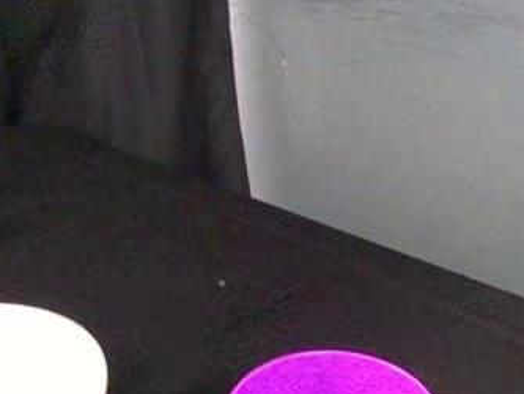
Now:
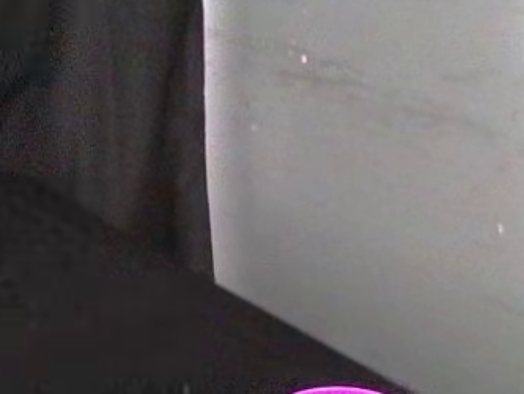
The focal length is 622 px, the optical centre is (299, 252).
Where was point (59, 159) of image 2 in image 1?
[89, 111]
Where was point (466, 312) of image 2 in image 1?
[519, 227]
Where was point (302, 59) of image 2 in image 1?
out of view
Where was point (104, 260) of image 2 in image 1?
[135, 184]
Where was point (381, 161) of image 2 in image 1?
[417, 76]
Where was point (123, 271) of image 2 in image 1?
[154, 192]
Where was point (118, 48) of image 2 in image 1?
out of view
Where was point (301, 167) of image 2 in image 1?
[334, 97]
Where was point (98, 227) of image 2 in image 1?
[128, 159]
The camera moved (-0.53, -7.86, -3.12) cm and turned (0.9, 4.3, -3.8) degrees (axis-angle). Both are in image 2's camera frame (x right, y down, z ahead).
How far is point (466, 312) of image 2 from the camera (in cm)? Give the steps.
Match in image 1: (519, 227)
Lens distortion: small
Corrected for the turn = (519, 227) rotated by (-0.9, -4.3, 3.8) degrees = (469, 250)
Parallax in y = 250 - 312 = -62 px
Pixels from centre = 250 - 252 = -2 px
Depth = (focal length * move down - pixels from centre * move ahead) / parallax = (622 * (-7.86) - (-2) * (-3.12)) / (-62) = (-4888.92 - 6.24) / (-62) = -4895.16 / (-62) = 79.0 cm
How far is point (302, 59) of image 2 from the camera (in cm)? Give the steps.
Match in image 1: out of view, so can't triangulate
Estimated depth ≈ 85.0 cm
